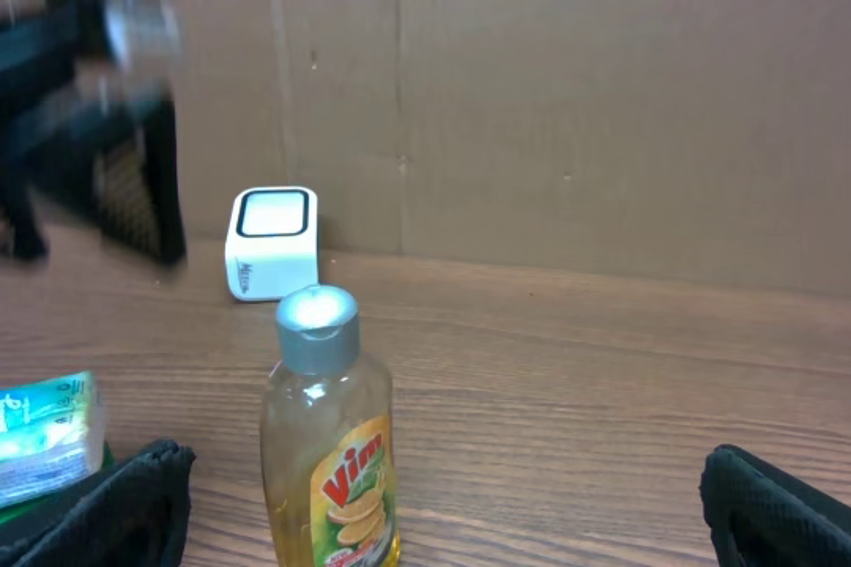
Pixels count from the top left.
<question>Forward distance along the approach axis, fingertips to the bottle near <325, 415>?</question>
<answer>8.6 centimetres in the pointing direction.</answer>
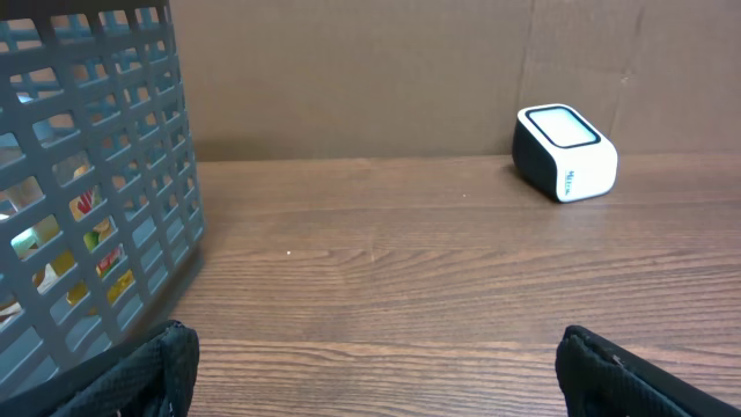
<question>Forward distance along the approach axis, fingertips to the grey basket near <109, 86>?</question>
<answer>17.5 centimetres in the pointing direction.</answer>
